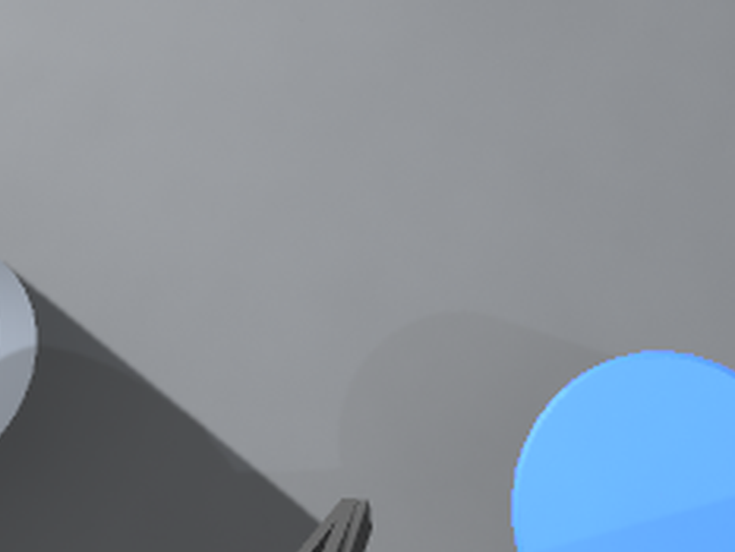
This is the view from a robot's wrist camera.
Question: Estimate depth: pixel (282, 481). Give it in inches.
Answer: Approximately 8.3 inches.

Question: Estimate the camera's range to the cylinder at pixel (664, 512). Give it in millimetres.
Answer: Approximately 146 millimetres.

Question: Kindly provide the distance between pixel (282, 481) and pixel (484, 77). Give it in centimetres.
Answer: Approximately 11.4 centimetres.

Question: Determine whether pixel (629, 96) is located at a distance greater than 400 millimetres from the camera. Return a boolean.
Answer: False

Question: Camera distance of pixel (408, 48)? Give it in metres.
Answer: Approximately 0.225 metres.

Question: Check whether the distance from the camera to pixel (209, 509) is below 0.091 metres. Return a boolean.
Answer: False

